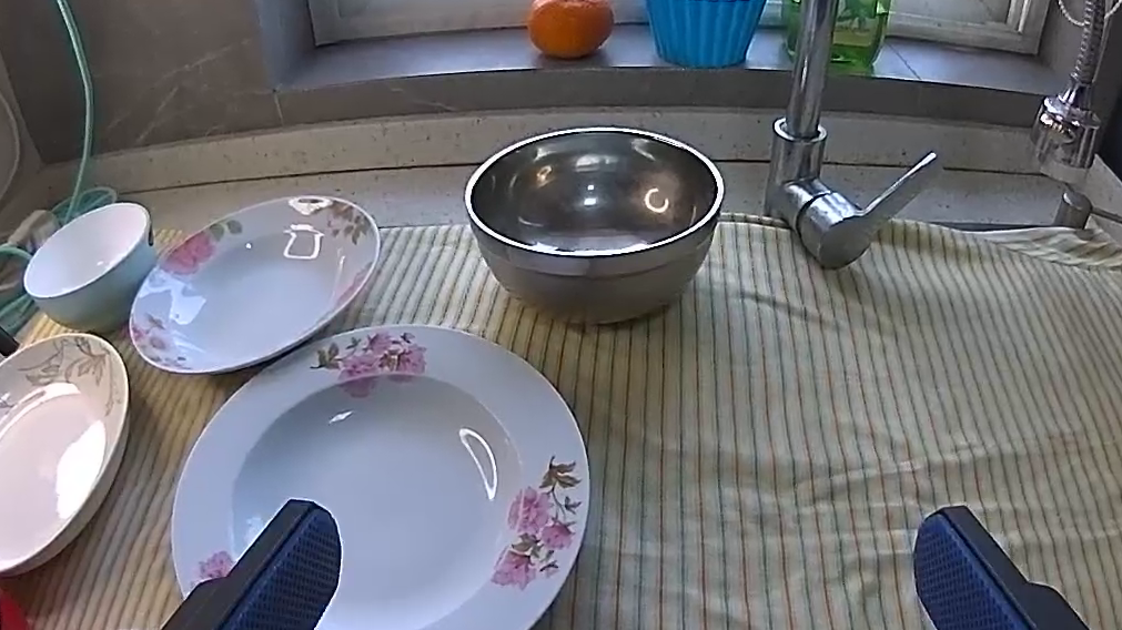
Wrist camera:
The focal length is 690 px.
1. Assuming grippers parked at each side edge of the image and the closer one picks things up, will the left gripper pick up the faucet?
no
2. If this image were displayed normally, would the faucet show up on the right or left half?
right
